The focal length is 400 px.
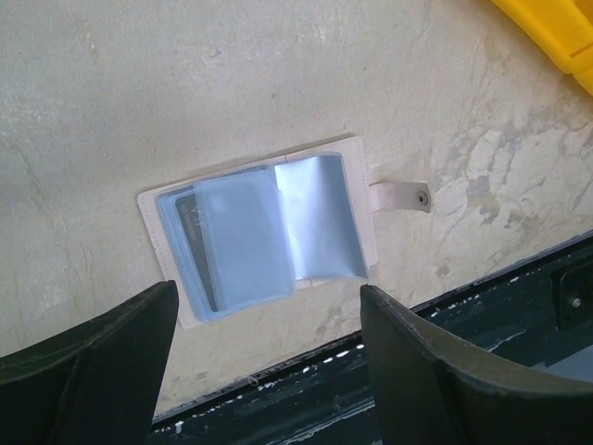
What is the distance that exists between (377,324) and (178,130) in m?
0.187

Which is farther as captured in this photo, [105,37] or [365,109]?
[365,109]

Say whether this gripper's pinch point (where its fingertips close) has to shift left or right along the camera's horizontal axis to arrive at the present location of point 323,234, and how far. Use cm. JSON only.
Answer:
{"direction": "right", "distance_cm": 3.0}

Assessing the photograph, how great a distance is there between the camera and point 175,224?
0.261 m

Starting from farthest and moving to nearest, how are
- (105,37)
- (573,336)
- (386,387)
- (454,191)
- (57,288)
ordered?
(573,336) → (454,191) → (57,288) → (105,37) → (386,387)

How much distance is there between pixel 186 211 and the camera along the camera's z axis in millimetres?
260

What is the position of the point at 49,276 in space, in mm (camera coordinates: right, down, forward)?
(-159, 35, 250)

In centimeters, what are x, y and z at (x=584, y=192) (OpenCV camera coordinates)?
(27.4, -2.9, 38.1)

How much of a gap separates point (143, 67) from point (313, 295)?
7.96 inches

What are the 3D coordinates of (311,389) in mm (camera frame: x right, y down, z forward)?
(13, 144, 341)

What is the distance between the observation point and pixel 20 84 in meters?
0.217

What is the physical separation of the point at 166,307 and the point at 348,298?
0.220 meters

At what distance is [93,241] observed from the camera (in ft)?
0.830

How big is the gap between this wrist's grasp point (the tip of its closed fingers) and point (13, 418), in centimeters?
9.6

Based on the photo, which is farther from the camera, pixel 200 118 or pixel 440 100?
pixel 440 100

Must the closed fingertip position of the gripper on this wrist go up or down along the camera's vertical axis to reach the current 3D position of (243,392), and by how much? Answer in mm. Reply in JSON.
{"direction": "down", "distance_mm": 113}

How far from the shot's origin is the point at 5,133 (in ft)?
0.725

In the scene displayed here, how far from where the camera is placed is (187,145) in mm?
255

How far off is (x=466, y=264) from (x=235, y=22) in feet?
0.902

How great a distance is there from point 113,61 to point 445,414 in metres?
0.242

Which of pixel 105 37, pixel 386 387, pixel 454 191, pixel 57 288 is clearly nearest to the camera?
pixel 386 387

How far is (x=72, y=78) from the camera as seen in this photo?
224mm

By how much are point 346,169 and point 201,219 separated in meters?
0.110

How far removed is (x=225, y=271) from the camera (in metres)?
0.277

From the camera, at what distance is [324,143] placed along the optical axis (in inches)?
11.18

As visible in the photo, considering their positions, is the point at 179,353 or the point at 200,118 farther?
the point at 179,353

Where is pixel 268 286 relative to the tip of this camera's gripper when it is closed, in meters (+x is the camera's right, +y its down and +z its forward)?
(-0.010, 0.021, 0.143)
